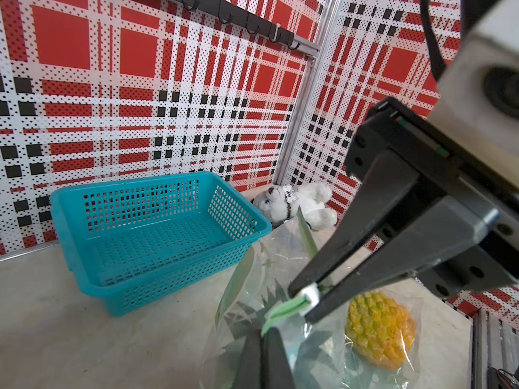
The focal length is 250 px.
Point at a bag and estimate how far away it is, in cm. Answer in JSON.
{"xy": [376, 388], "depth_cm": 39.4}
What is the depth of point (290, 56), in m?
0.750
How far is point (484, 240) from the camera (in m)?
0.122
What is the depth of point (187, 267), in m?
0.415
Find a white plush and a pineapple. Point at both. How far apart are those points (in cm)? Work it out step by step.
White plush: pixel (310, 197), depth ~ 71.4 cm
Pineapple: pixel (380, 325), depth ~ 41.8 cm
Offset across the image ~ 21.7 cm
Depth offset = 71.4 - 41.8 = 29.6 cm
Distance = sqrt(offset across the image**2 + depth offset**2) = sqrt(21.7**2 + 29.6**2) = 36.7 cm
